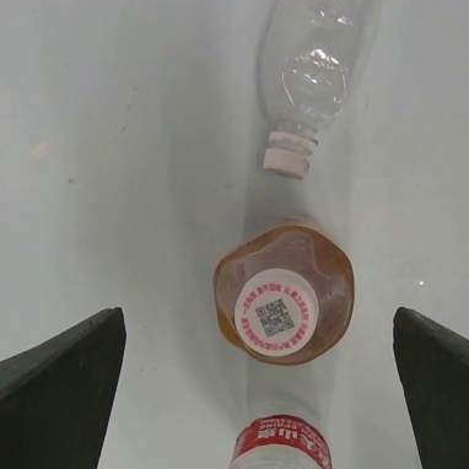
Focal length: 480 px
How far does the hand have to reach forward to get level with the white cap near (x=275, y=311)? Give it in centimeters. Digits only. 1.4
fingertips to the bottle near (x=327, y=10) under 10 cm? no
